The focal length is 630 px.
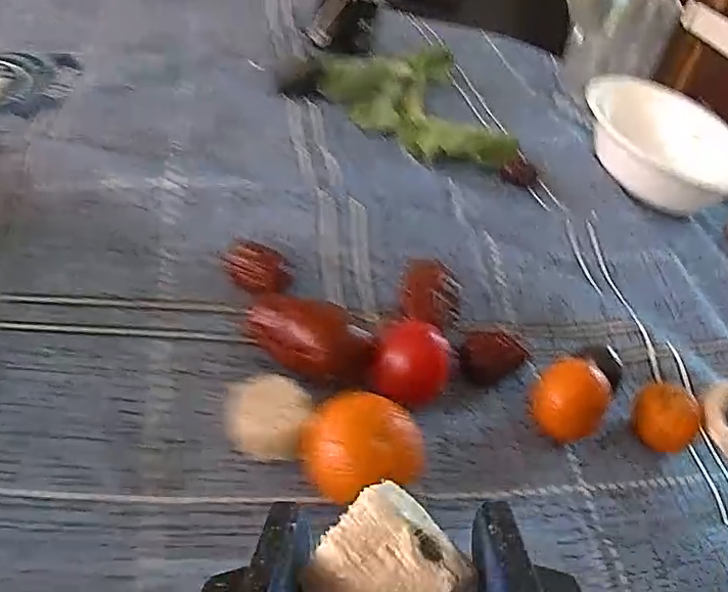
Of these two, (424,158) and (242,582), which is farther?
(424,158)

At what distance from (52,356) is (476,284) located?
189 mm

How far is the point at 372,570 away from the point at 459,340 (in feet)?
0.571

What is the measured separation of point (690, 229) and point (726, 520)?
26.7 centimetres

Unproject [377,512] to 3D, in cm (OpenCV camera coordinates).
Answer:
(0.2, 3.7, 10.2)

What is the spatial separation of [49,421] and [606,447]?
0.212 metres

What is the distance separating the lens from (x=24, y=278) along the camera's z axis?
0.754ft

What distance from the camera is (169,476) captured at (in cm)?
18.3

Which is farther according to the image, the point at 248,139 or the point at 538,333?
the point at 248,139

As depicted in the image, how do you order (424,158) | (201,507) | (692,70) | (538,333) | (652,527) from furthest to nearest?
1. (692,70)
2. (424,158)
3. (538,333)
4. (652,527)
5. (201,507)

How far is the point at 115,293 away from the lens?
0.777 ft

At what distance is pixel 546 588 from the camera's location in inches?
3.36

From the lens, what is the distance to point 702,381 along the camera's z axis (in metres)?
0.282

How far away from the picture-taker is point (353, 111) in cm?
41.6

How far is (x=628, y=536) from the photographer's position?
0.205m

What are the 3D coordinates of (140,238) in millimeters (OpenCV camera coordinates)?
(-98, -26, 264)

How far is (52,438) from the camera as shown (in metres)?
0.181
